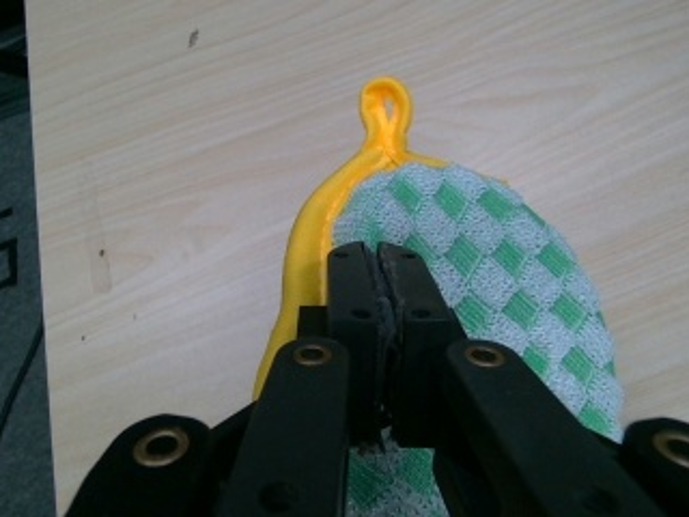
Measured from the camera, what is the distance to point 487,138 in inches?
9.38

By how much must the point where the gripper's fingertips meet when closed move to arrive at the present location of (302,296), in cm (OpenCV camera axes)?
(-1.7, 0.2, 0.8)

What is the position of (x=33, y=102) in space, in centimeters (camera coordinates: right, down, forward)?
(-20.1, -10.1, 29.4)

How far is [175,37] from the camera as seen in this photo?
0.300 metres

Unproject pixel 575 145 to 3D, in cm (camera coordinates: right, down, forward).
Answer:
(11.3, -5.5, 23.0)

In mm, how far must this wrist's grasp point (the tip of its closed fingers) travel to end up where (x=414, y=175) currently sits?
58

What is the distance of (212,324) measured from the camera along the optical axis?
21.7 centimetres

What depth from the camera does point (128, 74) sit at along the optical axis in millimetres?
292

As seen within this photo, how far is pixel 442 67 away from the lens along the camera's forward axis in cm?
26.1

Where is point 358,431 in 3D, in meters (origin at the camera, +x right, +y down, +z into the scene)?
(0.002, 0.031, 0.084)

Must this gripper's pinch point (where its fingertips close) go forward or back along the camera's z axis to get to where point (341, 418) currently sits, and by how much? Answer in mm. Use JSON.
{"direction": "back", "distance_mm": 54}

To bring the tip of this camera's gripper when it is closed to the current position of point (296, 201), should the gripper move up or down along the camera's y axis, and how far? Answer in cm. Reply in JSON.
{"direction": "up", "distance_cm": 3.7}

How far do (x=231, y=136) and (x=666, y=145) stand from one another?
0.720ft

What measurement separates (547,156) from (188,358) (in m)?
0.196

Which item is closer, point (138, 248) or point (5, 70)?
point (138, 248)

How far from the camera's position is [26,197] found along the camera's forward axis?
44.98 inches

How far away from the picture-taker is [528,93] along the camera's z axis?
0.246 m

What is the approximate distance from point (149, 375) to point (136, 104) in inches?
6.57

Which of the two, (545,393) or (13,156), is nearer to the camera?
(545,393)

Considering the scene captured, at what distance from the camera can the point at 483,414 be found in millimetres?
61

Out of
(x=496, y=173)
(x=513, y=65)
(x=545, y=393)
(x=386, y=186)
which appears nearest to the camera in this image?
(x=545, y=393)

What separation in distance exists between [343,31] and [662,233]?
0.203 metres

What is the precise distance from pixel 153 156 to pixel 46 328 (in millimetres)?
107

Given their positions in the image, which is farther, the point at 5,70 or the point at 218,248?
the point at 5,70

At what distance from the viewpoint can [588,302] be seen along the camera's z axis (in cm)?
15.3

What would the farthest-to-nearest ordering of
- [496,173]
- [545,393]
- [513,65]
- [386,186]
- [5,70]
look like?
1. [5,70]
2. [513,65]
3. [496,173]
4. [386,186]
5. [545,393]

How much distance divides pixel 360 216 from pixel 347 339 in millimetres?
67
